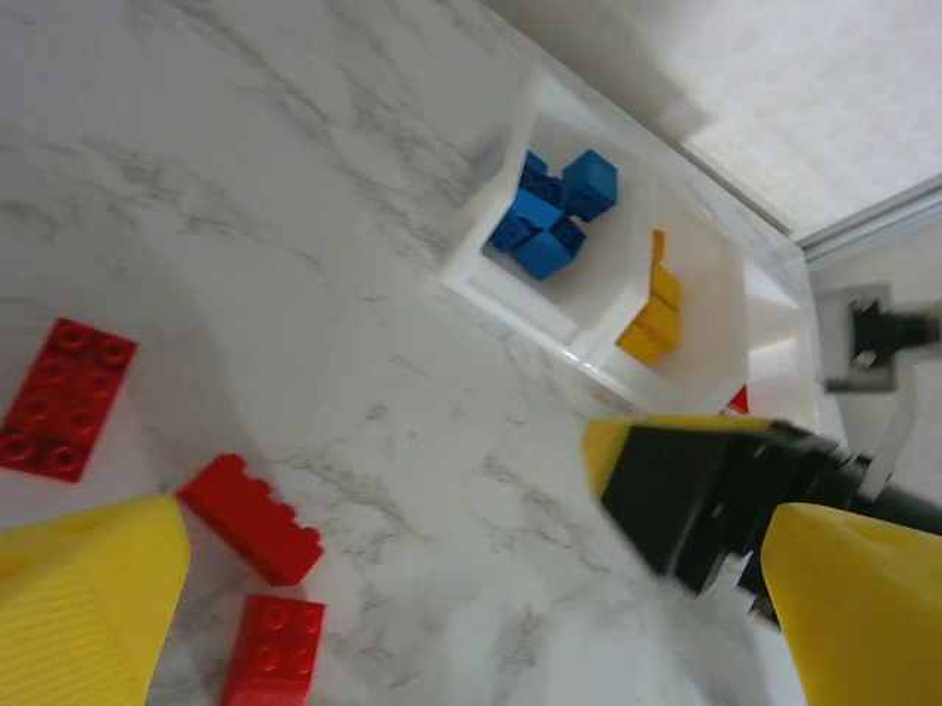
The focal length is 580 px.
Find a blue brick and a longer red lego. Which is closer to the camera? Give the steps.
Blue brick: pixel (590, 180), depth ≈ 42.8 cm
Longer red lego: pixel (233, 503), depth ≈ 24.2 cm
Compare the depths: 24.2 < 42.8
Closer to the camera: longer red lego
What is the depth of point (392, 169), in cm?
40.2
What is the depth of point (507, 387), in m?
0.400
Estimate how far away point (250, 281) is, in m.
0.313
